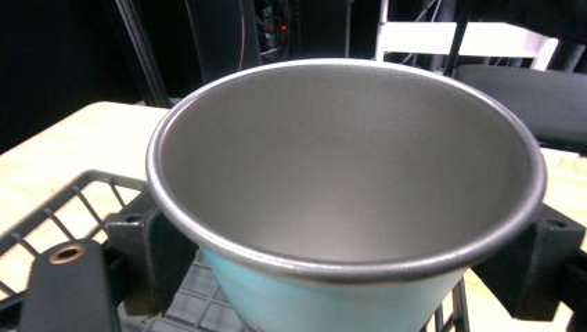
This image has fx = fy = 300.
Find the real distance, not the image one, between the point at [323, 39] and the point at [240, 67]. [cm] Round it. about 68 centimetres
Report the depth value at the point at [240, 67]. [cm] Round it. about 139 centimetres
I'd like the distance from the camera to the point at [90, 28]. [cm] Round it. about 117 centimetres
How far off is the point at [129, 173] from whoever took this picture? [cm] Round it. about 37 centimetres
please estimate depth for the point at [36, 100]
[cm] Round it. about 103 centimetres
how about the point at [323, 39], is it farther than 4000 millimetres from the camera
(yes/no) no
